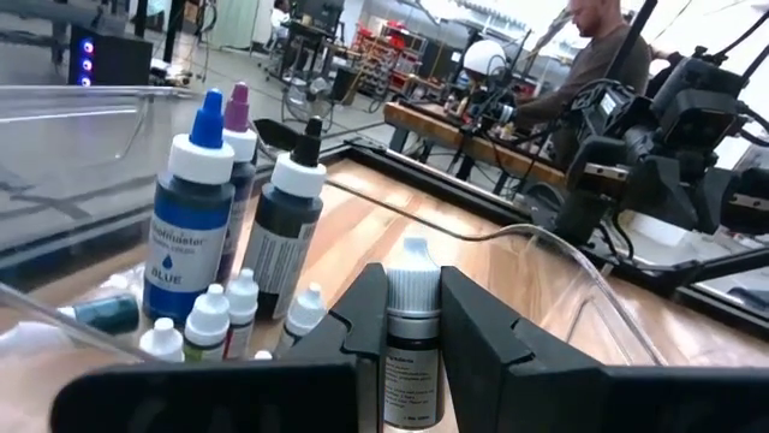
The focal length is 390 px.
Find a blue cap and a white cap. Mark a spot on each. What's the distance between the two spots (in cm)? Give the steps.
Blue cap: pixel (209, 120), depth ≈ 16.5 cm
White cap: pixel (415, 274), depth ≈ 9.8 cm
Difference across the image ≈ 10.0 cm
Depth difference = 16.5 − 9.8 = 6.7 cm
Total distance = √(difference across the image² + depth difference²) = √(10.0² + 6.7²) = 12.0 cm
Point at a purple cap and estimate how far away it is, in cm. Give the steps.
Pixel: (236, 110)
Edge pixels: (236, 84), (236, 131)
Size in the image = 131 − 84 = 47 px
Real size ≈ 2.3 cm
Distance = focal length × real size / size in the image = 390 × 2.3 / 47 = 19.1 cm
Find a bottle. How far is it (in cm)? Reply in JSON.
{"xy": [194, 191], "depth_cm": 16.8}
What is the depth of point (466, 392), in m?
0.08
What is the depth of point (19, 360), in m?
0.16
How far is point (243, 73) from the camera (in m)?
3.81
